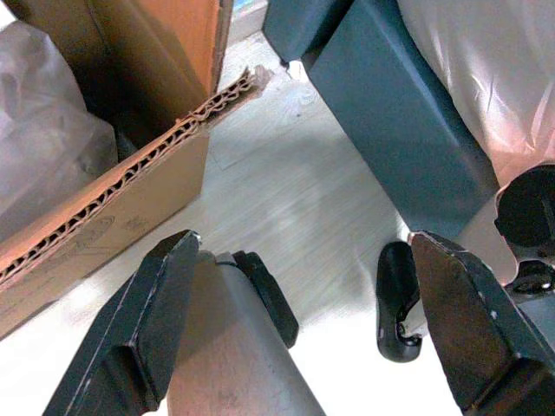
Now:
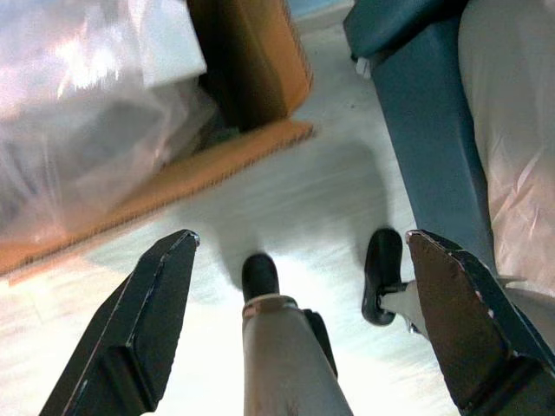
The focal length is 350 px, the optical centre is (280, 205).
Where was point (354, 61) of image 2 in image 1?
[285, 67]
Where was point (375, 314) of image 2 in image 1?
[397, 347]
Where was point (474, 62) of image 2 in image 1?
[427, 14]
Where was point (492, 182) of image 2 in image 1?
[493, 146]
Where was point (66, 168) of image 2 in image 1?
out of view
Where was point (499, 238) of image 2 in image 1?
hidden
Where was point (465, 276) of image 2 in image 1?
on the gripper
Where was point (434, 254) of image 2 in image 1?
on the gripper
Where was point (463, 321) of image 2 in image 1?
on the gripper
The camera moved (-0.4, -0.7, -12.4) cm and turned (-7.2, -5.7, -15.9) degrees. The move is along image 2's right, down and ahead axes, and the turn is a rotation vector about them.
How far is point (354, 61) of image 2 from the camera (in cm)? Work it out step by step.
Match in image 1: (285, 67)
Lens distortion: small
Without the rotation = (285, 67) rotated by (7.2, 5.7, 15.9) degrees = (368, 24)
Parallax in y = 24 - 61 = -37 px
Pixels from centre = 24 - 205 = -181 px
Depth = (focal length × move down - pixels from centre × move ahead) / parallax = (350 × (-0.7) - (-181) × (-12.4)) / (-37) = (-245 - 2244.4) / (-37) = -2489.4 / (-37) = 67.3 cm
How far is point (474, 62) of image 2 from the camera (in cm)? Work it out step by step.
Match in image 1: (427, 14)
Lens distortion: small
Without the rotation = (427, 14) rotated by (7.2, 5.7, 15.9) degrees = (544, 1)
Parallax in x = 544 - 474 = 70 px
Pixels from centre = 544 - 280 = 264 px
Depth = (focal length × move right - pixels from centre × move ahead) / parallax = (350 × (-0.4) - 264 × (-12.4)) / 70 = (-140 - (-3273.6)) / 70 = 3133.6 / 70 = 44.8 cm
